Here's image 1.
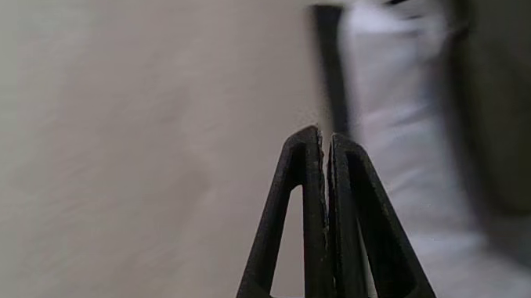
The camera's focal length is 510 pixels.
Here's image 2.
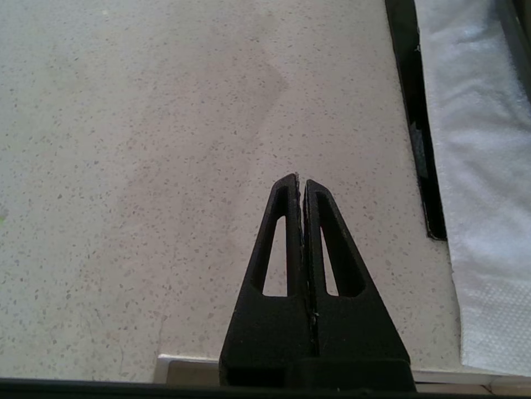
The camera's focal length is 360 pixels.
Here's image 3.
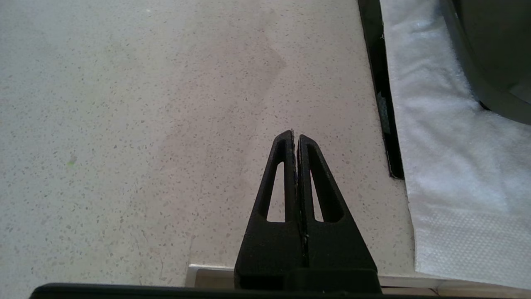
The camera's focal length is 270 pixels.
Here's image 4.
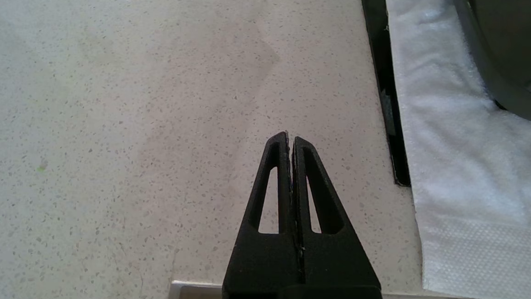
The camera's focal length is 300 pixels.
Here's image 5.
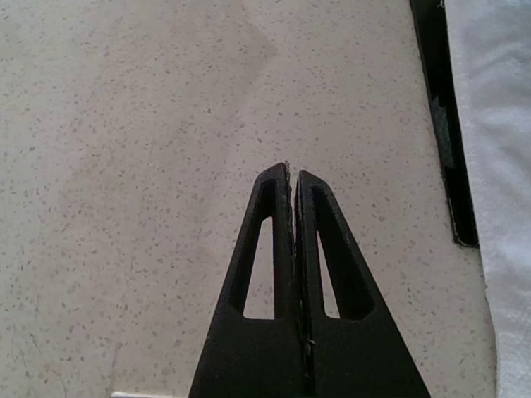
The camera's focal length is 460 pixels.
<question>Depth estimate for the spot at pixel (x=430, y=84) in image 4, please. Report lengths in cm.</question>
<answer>32.8 cm.</answer>
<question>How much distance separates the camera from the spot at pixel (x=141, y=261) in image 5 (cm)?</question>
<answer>It's about 25.2 cm away.</answer>
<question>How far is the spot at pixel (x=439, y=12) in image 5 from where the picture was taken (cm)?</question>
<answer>I'd estimate 37.1 cm.</answer>
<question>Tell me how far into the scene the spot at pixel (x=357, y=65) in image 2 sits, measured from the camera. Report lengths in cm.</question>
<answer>35.6 cm from the camera.</answer>
